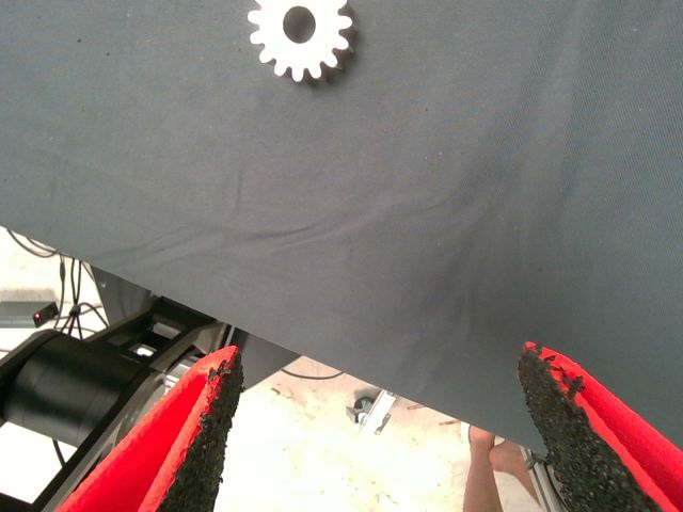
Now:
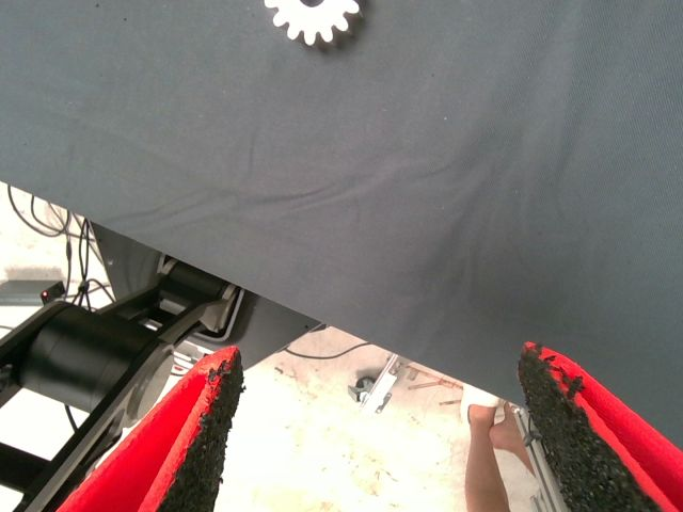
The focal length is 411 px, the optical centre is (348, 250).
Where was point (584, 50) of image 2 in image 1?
[582, 84]
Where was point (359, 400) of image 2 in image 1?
[357, 421]
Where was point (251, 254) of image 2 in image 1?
[240, 291]
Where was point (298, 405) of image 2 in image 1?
[295, 427]
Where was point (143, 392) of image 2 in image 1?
[133, 423]
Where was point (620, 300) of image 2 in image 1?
[626, 337]
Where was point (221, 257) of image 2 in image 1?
[209, 295]
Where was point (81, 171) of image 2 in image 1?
[63, 207]
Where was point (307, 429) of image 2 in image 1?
[305, 451]
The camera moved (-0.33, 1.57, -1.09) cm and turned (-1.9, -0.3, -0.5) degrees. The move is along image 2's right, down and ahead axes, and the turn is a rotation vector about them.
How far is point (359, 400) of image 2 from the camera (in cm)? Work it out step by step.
In image 1: (357, 421)
Lens distortion: small
Corrected for the turn = (357, 421) rotated by (1.9, 0.3, 0.5) degrees = (358, 405)
Disparity in y = 405 − 400 = 5 px, too small to triangulate
Depth by eye ≈ 144.7 cm
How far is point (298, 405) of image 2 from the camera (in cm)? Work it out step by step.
In image 1: (295, 427)
Lens distortion: small
Corrected for the turn = (295, 427) rotated by (1.9, 0.3, 0.5) degrees = (296, 411)
Disparity in y = 411 − 405 = 6 px, too small to triangulate
Depth by eye ≈ 152.3 cm
